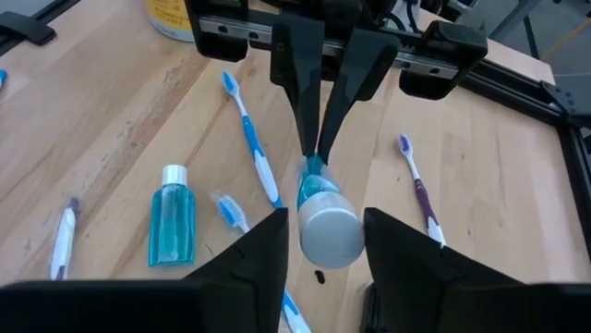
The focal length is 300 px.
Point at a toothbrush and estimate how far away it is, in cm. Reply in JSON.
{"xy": [231, 84], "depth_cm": 35.1}
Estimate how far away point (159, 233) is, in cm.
24.8
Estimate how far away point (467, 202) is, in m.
0.368
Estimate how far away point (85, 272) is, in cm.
23.6
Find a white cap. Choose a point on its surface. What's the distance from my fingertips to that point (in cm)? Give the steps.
Where the fingertips would meet: pixel (326, 218), depth: about 10.9 cm
White cap: pixel (173, 171), depth: about 27.8 cm
Ahead = object depth - fingertip depth = 27.8 - 10.9 = 16.9 cm
Right of the fingertips: about -12.6 cm
Down from the fingertips: about -1.5 cm
Total distance = sqrt(ahead^2 + right^2 + down^2) = sqrt(16.9^2 + (-12.6)^2 + (-1.5)^2) = 21.1 cm
